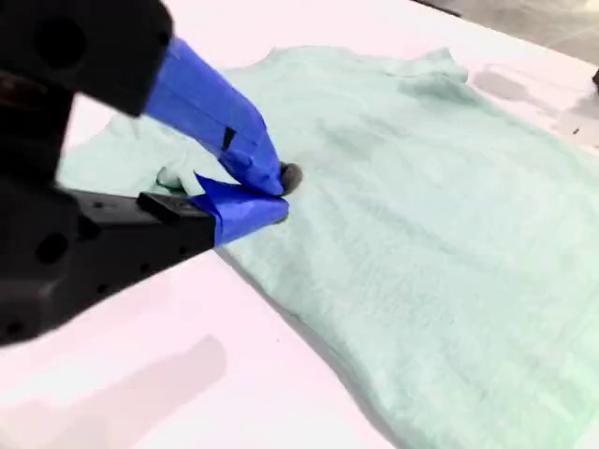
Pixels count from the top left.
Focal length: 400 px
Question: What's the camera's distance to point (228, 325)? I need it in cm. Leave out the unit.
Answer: 15.4

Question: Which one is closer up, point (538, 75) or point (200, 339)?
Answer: point (200, 339)

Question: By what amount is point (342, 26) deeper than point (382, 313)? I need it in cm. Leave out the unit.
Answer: 29.3

